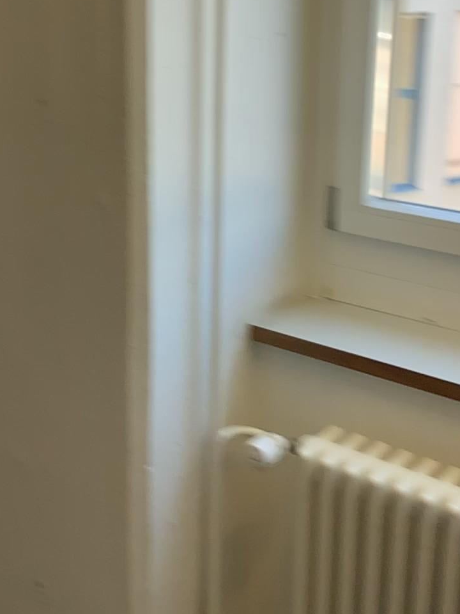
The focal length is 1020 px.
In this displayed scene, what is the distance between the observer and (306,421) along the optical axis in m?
1.99

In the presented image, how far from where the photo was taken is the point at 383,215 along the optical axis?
2006 mm

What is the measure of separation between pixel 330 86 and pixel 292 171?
0.19 metres

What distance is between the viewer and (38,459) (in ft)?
6.33

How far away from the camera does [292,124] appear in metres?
2.04

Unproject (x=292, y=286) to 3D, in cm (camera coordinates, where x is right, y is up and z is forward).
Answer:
(13, 4, 216)

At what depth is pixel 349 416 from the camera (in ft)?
6.34

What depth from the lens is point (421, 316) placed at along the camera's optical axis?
2012 millimetres

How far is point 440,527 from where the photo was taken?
1.71 m

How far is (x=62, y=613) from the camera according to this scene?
6.61 ft

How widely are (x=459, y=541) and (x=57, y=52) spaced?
1.01 meters

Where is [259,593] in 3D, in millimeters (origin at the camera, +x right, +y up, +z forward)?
(53, -550, 2065)

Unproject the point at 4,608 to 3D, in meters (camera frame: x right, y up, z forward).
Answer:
(-0.45, -0.60, 2.11)

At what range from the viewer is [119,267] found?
171 centimetres
